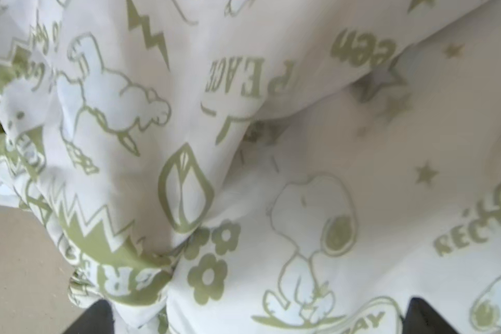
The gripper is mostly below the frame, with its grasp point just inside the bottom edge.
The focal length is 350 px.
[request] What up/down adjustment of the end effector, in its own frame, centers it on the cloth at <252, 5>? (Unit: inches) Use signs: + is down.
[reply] -2.7
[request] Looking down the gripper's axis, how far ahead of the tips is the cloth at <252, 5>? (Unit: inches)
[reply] 2.2
